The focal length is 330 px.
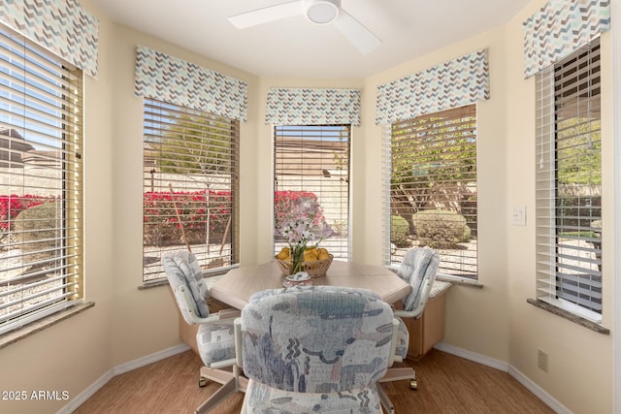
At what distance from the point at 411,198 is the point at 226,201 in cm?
166

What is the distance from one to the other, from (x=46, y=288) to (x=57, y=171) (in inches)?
26.5

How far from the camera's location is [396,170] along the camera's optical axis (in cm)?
299

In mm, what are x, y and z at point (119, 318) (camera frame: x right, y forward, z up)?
(-1338, 2295, -783)

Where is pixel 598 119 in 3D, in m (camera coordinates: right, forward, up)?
(1.48, 1.68, 0.45)

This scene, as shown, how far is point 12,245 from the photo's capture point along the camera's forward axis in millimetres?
1596

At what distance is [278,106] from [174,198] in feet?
4.22

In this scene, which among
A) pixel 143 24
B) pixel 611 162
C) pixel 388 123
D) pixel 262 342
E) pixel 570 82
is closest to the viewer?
pixel 262 342

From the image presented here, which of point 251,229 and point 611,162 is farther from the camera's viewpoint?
point 251,229

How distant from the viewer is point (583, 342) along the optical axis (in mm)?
1723

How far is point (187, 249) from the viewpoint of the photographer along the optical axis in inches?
106

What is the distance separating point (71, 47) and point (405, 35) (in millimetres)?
2141

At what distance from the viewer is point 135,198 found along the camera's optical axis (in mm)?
2373

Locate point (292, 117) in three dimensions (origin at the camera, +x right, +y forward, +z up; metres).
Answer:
(-0.17, 3.10, 0.85)

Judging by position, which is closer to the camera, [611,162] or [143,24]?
[611,162]

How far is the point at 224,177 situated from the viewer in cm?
295

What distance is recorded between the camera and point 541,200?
6.73 ft

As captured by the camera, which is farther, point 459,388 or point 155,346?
point 155,346

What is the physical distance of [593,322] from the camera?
1659 mm

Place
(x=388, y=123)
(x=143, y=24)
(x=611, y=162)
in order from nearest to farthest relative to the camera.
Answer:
(x=611, y=162) < (x=143, y=24) < (x=388, y=123)

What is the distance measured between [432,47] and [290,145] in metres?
1.47

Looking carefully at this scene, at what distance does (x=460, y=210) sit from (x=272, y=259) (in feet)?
5.64

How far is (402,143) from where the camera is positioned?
2.94 metres
